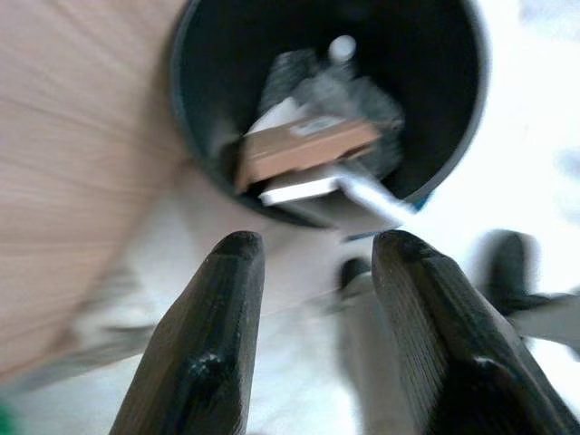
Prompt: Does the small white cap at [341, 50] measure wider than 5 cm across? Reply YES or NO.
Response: NO.

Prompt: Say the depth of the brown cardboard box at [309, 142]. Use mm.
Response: Around 320 mm.

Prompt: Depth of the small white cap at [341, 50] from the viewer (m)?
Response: Around 0.47 m.

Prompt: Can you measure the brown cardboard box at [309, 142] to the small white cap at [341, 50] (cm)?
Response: Around 22 cm.

